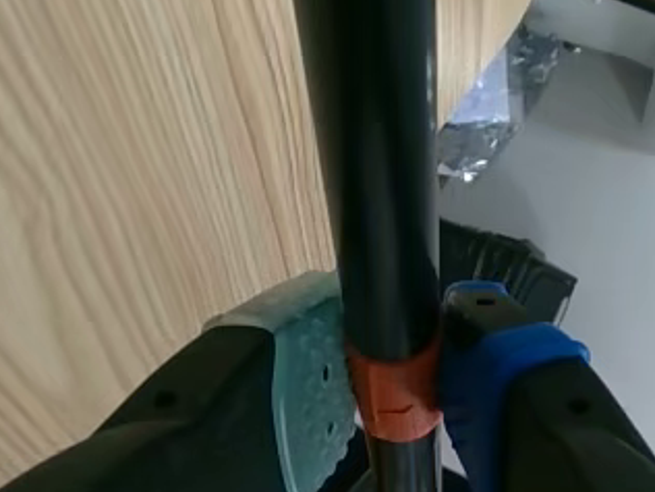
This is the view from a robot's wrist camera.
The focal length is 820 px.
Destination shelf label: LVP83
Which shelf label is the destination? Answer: The destination shelf label is LVP83.
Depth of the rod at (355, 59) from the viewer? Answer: 8 cm.
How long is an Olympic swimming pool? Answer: 50 metres.
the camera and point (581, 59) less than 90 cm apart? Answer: No.
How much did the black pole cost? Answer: Can't tell from the photo.
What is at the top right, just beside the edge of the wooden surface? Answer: It looks like a piece of crinkled, shiny clear plastic.
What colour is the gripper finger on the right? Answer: The right finger is blue and black.
